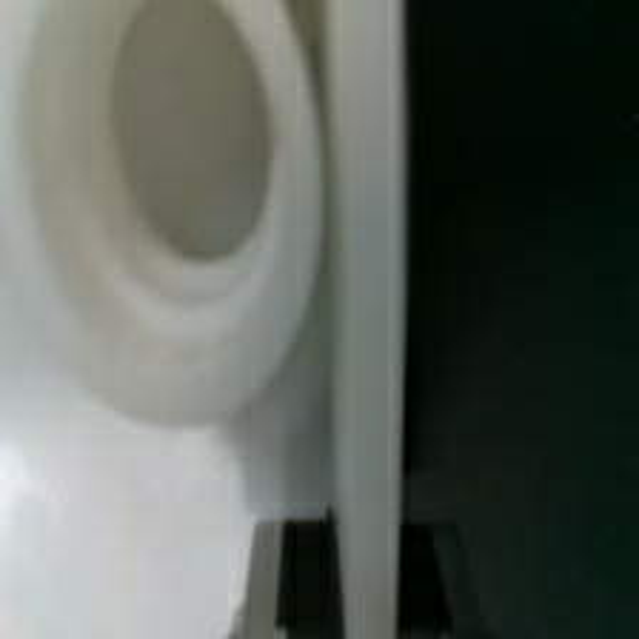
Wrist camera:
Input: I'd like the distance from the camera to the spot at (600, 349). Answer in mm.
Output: 99
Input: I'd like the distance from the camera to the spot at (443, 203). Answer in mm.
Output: 90
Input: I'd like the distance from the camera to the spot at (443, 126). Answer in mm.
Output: 87
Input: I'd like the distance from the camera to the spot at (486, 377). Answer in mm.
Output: 99
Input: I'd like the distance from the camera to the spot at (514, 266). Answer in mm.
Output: 94
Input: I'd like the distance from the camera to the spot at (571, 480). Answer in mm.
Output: 106
